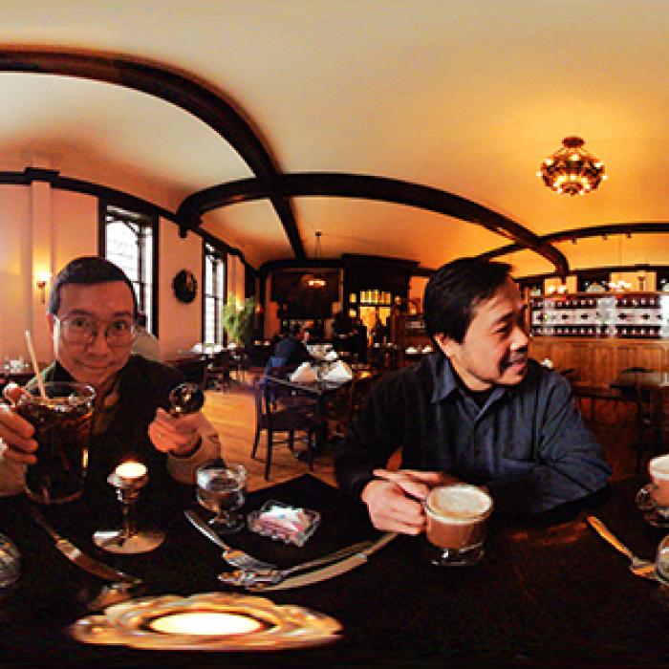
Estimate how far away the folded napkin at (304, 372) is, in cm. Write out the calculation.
Edges: (289, 377), (318, 377)
Actual size parallel to the image plane ≈ 25.8 cm
Apparent size = 318 - 289 = 29 px
Focal length ≈ 430 px
Distance from the camera = focal length × actual size / apparent size = 430 × 25.8 / 29 = 382.6 cm
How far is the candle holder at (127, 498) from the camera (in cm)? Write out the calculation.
Edges: (128, 460), (128, 555)
Actual size parallel to the image plane ≈ 16.6 cm
Apparent size = 555 - 460 = 95 px
Distance from the camera = focal length × actual size / apparent size = 430 × 16.6 / 95 = 75.1 cm
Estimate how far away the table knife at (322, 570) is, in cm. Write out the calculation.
Edges: (252, 591), (396, 537)
Actual size parallel to the image plane ≈ 22.7 cm
Apparent size = √((396 - 252)² + (591 - 537)²) = 154 px
Distance from the camera = focal length × actual size / apparent size = 430 × 22.7 / 154 = 63.4 cm
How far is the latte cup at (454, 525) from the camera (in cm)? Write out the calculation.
Edges: (459, 483), (459, 566)
Actual size parallel to the image plane ≈ 12.9 cm
Apparent size = 566 - 483 = 83 px
Distance from the camera = focal length × actual size / apparent size = 430 × 12.9 / 83 = 66.8 cm
